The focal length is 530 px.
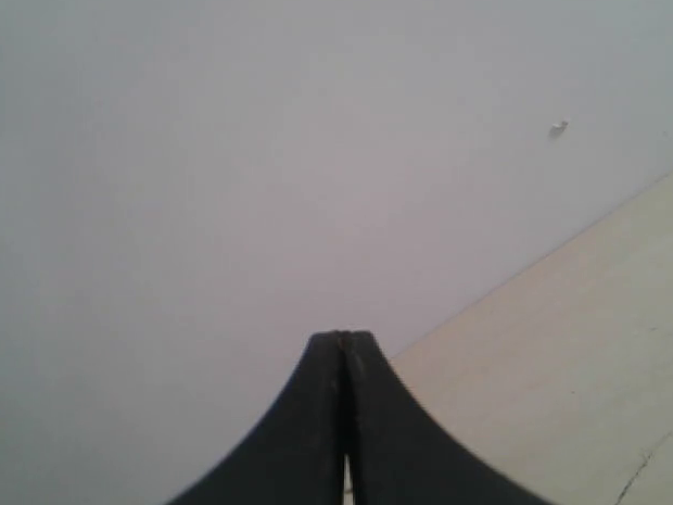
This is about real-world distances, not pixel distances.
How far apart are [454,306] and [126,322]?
0.429 m

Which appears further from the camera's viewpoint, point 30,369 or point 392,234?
point 30,369

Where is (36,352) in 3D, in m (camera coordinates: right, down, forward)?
(-0.406, 0.134, 0.734)

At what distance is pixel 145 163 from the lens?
0.632 metres

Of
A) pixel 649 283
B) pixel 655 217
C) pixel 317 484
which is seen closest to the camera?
pixel 317 484

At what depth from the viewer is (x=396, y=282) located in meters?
0.685

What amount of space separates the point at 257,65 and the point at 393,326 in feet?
1.202

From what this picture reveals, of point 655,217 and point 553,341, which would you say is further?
point 655,217

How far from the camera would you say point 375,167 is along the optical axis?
630 millimetres

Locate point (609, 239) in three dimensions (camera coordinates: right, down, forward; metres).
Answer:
(0.303, -0.015, 0.600)

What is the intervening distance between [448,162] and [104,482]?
0.675 metres

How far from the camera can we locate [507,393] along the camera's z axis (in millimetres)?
507

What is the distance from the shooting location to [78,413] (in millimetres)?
770

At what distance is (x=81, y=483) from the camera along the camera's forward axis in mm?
818

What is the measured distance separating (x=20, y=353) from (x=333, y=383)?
780mm

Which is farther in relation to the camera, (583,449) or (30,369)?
(30,369)

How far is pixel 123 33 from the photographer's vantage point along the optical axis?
0.580 metres

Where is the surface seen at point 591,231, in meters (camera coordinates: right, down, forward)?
(0.302, -0.025, 0.641)

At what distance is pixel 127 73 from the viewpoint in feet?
1.955

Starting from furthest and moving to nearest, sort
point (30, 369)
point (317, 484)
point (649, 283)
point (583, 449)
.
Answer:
point (30, 369)
point (649, 283)
point (583, 449)
point (317, 484)

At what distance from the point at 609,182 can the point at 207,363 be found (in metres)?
0.553

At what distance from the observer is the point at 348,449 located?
0.339 feet

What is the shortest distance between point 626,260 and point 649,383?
0.587ft
